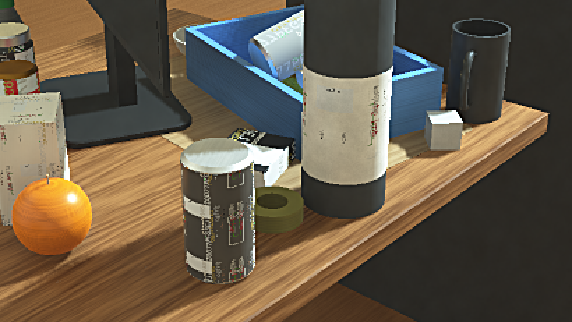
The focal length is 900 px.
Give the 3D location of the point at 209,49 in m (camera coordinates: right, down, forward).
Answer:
(-0.100, -0.147, 1.186)

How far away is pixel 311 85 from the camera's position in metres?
0.892

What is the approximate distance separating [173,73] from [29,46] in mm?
254

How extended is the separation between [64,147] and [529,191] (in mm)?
938

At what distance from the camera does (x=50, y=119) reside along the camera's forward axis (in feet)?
2.880

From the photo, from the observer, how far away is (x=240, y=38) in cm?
128.3

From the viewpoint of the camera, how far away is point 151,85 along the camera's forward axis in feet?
4.017

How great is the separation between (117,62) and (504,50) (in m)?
0.475

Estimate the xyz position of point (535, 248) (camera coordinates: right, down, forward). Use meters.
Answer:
(0.434, 0.153, 1.657)

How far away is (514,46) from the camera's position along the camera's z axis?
153.6 centimetres

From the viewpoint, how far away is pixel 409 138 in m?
1.108

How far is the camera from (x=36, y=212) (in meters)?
0.831

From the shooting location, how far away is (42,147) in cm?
88.4

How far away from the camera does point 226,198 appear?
0.791 metres

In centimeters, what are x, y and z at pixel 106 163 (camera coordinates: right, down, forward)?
(-20.9, 0.4, 104.4)
